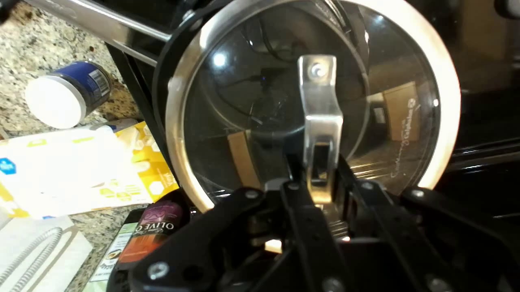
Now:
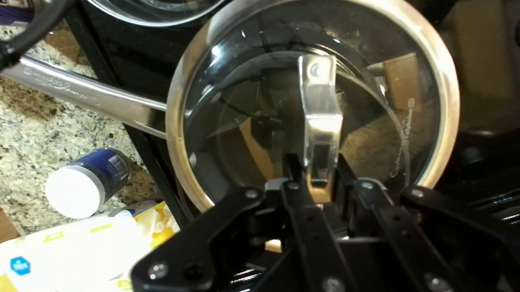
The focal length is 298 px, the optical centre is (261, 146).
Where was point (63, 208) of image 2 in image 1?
[45, 117]
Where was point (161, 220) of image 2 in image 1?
[141, 138]
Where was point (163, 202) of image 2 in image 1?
[143, 122]
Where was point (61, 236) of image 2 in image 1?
[44, 143]
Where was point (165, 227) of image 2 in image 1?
[145, 145]
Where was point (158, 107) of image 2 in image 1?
[139, 29]
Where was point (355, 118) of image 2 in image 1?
hidden
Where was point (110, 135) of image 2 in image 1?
[91, 48]
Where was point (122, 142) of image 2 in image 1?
[103, 57]
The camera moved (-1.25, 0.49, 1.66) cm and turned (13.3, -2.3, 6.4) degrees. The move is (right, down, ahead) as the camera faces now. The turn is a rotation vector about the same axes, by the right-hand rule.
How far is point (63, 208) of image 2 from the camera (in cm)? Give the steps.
Same point in image 1: (45, 117)
Lens distortion: small
With the camera's turn undone = (45, 117) rotated by (-13.3, 2.3, -6.4) degrees = (62, 210)
Disparity in y = 210 - 208 = 2 px, too small to triangulate
Estimated depth ~ 35.5 cm
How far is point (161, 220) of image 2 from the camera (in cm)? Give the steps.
Same point in image 1: (141, 138)
Lens distortion: small
With the camera's turn undone = (141, 138) rotated by (-13.3, 2.3, -6.4) degrees = (156, 221)
Disparity in x = 156 - 161 = -5 px, too small to triangulate
Estimated depth ~ 39.5 cm
